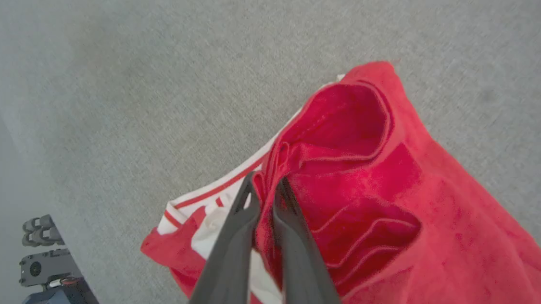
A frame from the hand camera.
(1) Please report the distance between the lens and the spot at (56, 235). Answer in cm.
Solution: About 18.0 centimeters.
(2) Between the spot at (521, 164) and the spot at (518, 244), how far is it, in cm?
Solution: About 4.5 centimeters.
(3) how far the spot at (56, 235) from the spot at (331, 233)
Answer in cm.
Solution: About 21.6 centimeters.
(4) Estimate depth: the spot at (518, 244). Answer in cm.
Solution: About 12.3 centimeters.
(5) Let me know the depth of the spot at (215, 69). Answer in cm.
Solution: About 17.2 centimeters.
